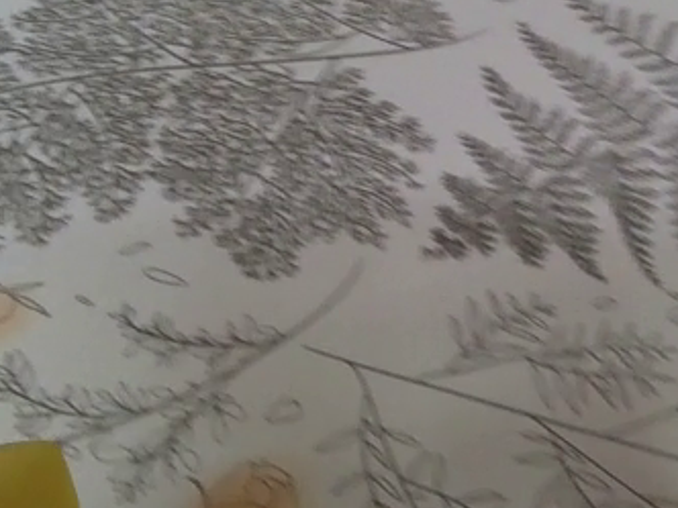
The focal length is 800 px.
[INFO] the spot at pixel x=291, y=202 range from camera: 7 inches
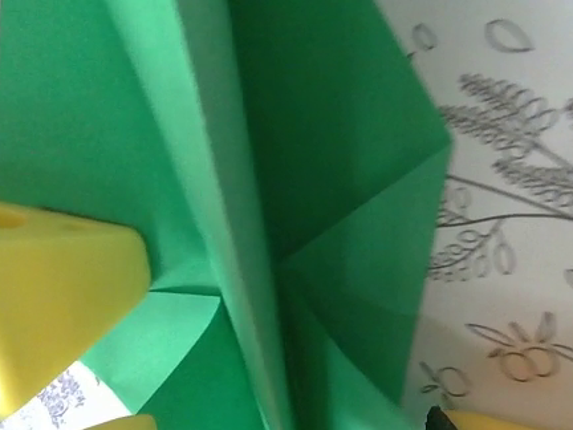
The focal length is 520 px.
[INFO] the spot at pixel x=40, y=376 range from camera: 4 inches
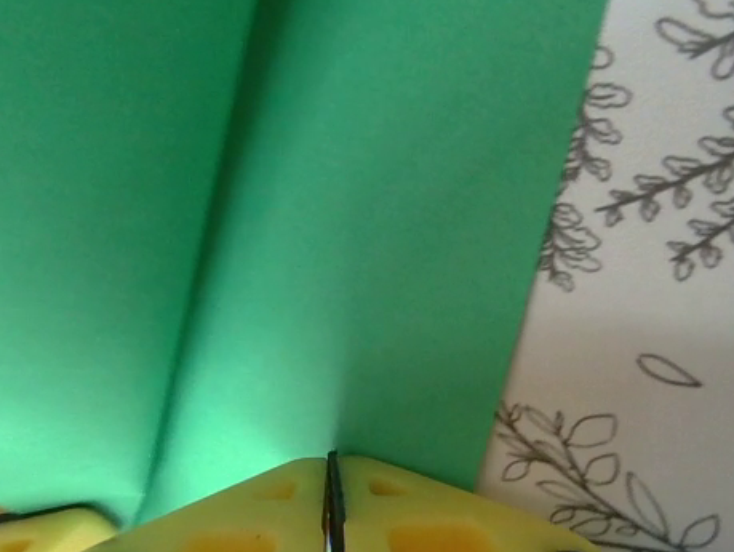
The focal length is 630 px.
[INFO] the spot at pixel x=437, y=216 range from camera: 3 inches
